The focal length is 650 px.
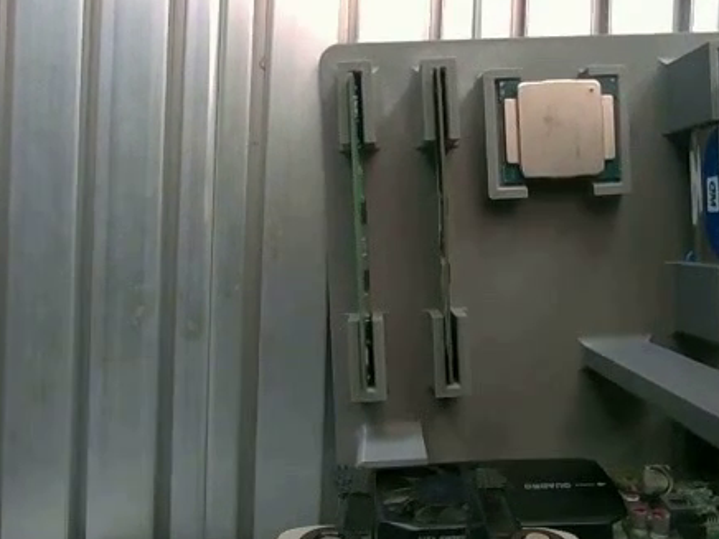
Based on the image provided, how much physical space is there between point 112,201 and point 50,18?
91mm

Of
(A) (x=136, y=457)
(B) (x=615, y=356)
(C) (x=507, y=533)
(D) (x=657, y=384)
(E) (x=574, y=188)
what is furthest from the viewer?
(A) (x=136, y=457)

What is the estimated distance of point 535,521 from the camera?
229 millimetres

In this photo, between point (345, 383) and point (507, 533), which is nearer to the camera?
point (507, 533)

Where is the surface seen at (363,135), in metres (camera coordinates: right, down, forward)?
(0.002, -0.057, 0.276)

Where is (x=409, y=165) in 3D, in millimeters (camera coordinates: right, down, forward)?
(23, -48, 296)

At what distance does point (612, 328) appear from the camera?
0.30 m

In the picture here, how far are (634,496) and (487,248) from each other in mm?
120

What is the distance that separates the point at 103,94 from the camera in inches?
12.08

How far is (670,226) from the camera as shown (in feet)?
0.97

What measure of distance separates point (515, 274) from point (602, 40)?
11.7cm

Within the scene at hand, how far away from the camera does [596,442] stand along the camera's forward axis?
30.2 cm

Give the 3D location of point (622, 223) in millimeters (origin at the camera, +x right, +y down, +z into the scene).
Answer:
(123, -22, 296)

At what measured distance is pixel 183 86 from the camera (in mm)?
306

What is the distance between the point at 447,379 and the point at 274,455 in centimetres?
9.4

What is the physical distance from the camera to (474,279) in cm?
29.8

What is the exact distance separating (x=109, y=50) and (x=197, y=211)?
86mm

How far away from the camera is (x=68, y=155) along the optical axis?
1.010 ft

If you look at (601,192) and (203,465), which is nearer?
(601,192)

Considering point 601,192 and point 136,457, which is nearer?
point 601,192

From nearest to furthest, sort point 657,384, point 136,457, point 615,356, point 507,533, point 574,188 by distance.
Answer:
point 507,533 → point 657,384 → point 615,356 → point 574,188 → point 136,457

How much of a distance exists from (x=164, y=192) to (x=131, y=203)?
0.054 ft

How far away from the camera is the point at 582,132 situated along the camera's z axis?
0.28 m
